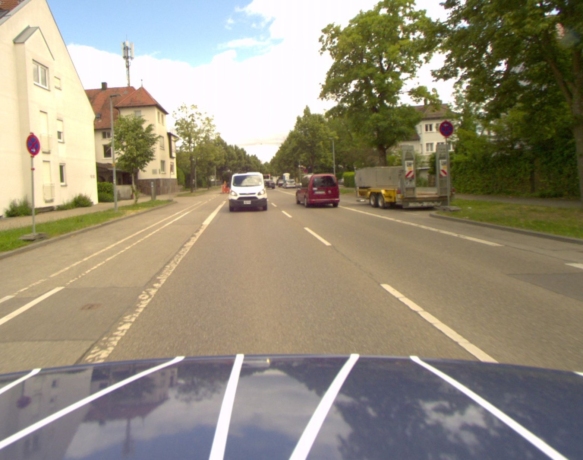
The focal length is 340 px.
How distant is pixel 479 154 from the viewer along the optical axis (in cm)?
2082

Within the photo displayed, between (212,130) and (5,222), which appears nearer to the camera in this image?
(5,222)

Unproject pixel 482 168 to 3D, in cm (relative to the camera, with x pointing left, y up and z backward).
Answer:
(-1056, 364, -2079)

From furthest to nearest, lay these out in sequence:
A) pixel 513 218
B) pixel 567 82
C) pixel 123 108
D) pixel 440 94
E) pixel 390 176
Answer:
pixel 123 108, pixel 440 94, pixel 390 176, pixel 513 218, pixel 567 82

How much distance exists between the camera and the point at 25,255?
749 centimetres

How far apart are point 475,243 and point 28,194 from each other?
61.7ft

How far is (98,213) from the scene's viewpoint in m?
16.7

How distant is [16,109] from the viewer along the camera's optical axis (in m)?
14.4

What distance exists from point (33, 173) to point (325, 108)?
180 ft

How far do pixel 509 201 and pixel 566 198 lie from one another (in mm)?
1887

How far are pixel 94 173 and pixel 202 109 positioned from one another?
2161 centimetres

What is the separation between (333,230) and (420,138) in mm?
44686

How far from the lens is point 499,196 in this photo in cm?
1962

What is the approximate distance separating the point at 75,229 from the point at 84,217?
345cm

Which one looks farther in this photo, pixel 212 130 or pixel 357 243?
pixel 212 130

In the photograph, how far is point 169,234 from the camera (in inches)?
421

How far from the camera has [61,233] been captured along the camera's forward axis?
10141 mm

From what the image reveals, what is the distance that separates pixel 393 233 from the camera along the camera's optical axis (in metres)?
10.4

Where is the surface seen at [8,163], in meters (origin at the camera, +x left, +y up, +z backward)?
(13.49, 3.07, -14.05)

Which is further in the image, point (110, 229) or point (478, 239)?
point (110, 229)

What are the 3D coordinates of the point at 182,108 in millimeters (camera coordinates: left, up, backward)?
(14260, 15612, -40829)

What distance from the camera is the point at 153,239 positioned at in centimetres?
990

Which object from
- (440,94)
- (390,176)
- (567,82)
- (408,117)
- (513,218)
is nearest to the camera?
(567,82)
